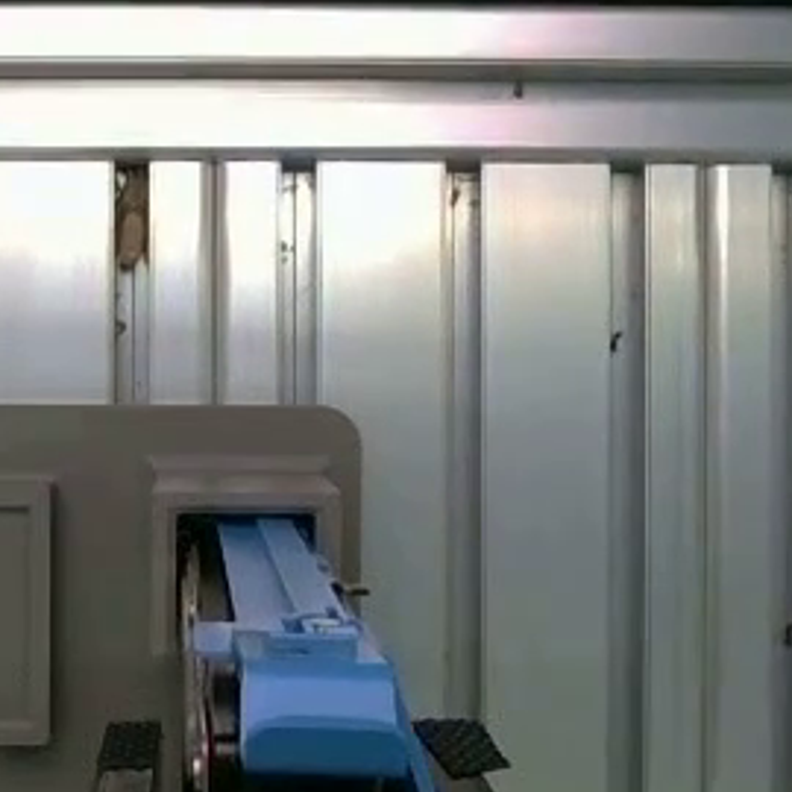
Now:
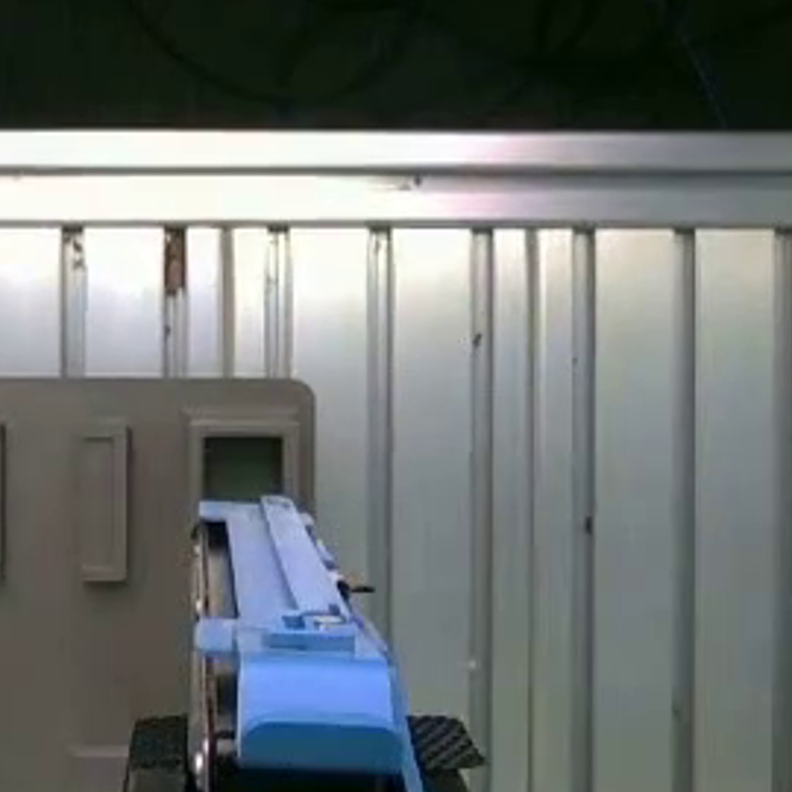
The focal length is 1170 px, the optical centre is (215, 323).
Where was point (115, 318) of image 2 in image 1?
[35, 308]
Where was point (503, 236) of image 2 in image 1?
[659, 177]
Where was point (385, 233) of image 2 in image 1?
[470, 171]
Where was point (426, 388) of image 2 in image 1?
[535, 420]
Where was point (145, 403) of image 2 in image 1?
[82, 449]
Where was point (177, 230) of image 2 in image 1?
[135, 165]
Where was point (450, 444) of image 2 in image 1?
[575, 512]
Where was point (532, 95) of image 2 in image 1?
hidden
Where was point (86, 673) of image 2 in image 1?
out of view
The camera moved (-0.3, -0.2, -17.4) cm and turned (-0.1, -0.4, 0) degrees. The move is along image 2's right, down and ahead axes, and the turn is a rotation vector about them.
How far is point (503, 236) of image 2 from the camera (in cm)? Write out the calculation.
Match in image 1: (659, 177)
Lens distortion: small
With the camera's turn undone = (659, 177) rotated by (0.1, 0.4, 0) degrees = (668, 175)
Parallax in x = 668 - 503 = 165 px
Pixels from centre = 668 - 215 = 453 px
Depth = (focal length * move right - pixels from centre * move ahead) / parallax = (1170 * (-0.3) - 453 * (-17.4)) / 165 = (-351 - (-7882.2)) / 165 = 7531.2 / 165 = 45.6 cm
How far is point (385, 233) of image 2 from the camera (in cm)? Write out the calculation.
Match in image 1: (470, 171)
Lens distortion: small
With the camera's turn undone = (470, 171) rotated by (0.1, 0.4, 0) degrees = (479, 169)
Parallax in x = 479 - 385 = 94 px
Pixels from centre = 479 - 215 = 264 px
Depth = (focal length * move right - pixels from centre * move ahead) / parallax = (1170 * (-0.3) - 264 * (-17.4)) / 94 = (-351 - (-4593.6)) / 94 = 4242.6 / 94 = 45.1 cm
